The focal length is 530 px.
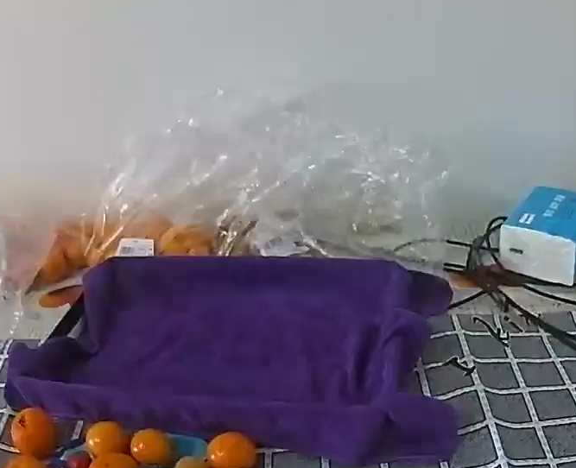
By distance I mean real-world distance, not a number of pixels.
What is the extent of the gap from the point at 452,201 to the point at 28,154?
23.46 inches

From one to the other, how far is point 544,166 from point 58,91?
0.659m

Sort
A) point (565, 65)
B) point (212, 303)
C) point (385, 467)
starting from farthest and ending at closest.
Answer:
point (565, 65) > point (212, 303) > point (385, 467)

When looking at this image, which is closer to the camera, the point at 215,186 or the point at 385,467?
the point at 385,467

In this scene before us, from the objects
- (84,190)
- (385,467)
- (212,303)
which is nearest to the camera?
(385,467)

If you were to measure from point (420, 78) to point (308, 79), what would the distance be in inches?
5.31

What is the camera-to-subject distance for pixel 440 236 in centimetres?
60.3

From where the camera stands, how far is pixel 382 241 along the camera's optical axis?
2.003 ft

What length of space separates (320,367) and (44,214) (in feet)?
1.650

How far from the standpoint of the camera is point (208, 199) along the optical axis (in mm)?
652

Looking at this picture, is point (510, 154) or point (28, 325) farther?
point (510, 154)

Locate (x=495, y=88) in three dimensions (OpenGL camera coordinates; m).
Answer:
(0.250, 0.190, -0.616)

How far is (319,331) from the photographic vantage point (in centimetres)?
49.0

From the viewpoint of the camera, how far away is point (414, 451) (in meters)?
0.348

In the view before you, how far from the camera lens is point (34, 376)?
434 millimetres

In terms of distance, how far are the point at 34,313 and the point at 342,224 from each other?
15.04 inches

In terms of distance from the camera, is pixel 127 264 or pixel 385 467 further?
pixel 127 264

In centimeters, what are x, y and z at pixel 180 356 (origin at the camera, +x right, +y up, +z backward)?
(-10.2, -10.9, -47.9)

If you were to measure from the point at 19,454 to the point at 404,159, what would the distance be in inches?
18.51

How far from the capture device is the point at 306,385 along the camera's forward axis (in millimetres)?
426

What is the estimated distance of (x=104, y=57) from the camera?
0.635 m

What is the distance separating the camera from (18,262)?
0.585 metres

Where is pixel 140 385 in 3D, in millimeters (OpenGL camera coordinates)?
(-136, -128, -450)
